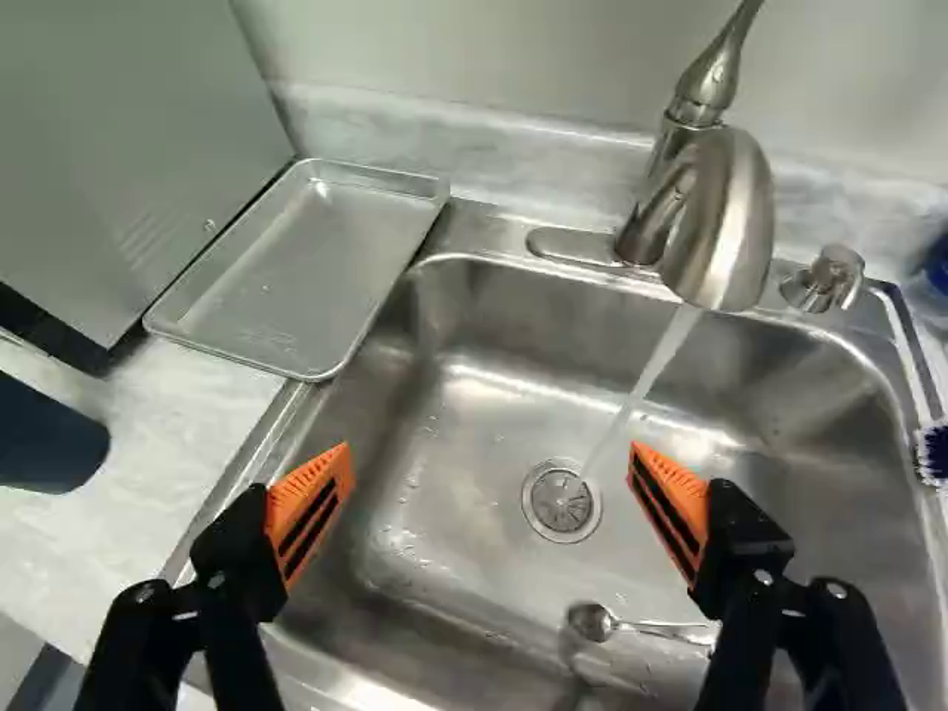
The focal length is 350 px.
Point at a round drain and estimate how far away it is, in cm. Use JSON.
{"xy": [560, 502], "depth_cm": 49.6}
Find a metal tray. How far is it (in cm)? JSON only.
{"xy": [285, 295], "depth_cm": 40.8}
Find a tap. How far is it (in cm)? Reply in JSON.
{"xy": [708, 184], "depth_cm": 18.4}
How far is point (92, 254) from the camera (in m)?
0.30
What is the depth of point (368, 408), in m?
0.42
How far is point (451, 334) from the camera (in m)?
0.54
